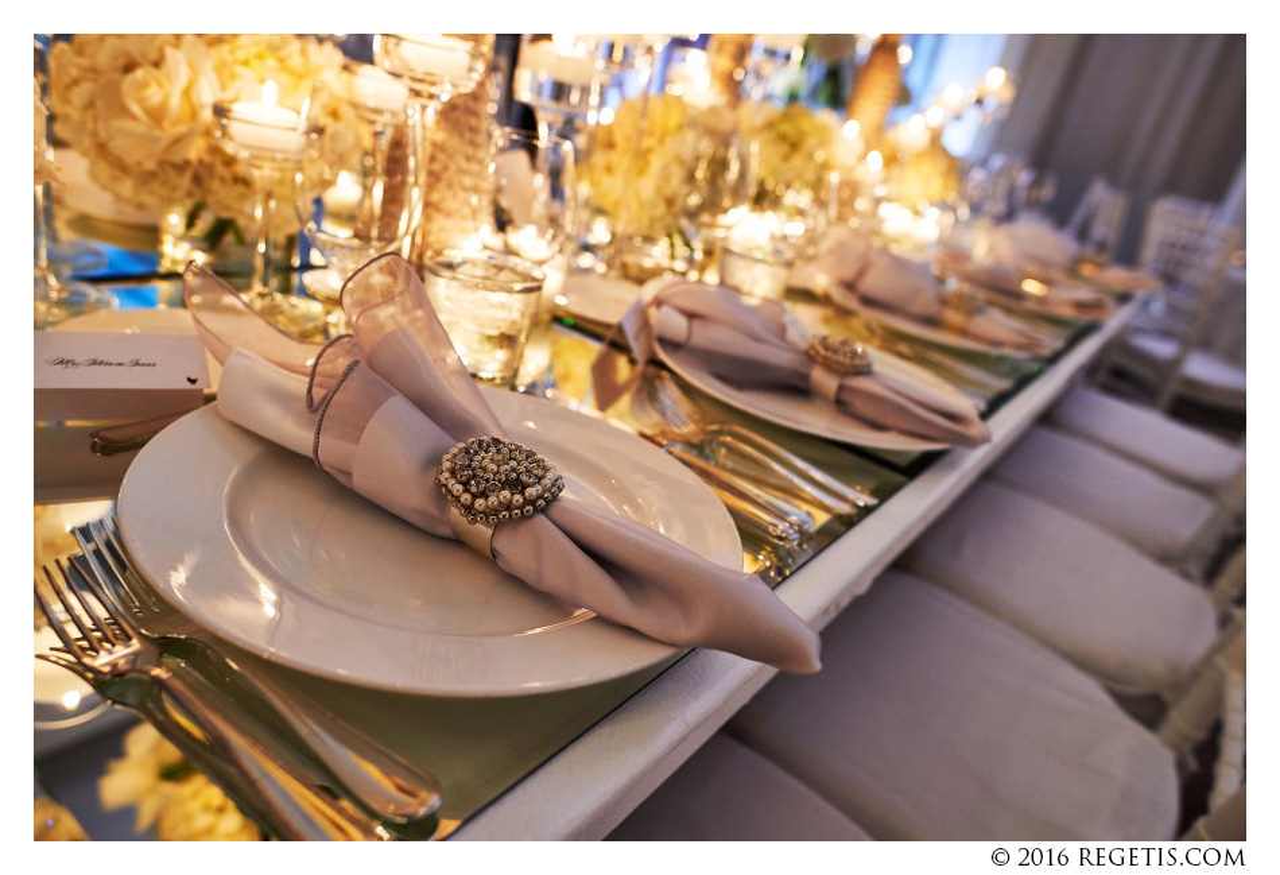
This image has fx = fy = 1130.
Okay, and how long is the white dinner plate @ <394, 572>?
Looks like 24.9 cm.
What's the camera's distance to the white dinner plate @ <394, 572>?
Close to 46.8 cm.
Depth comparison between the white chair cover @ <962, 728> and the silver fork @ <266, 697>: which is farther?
My answer is the white chair cover.
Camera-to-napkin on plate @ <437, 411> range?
Around 49.4 cm.
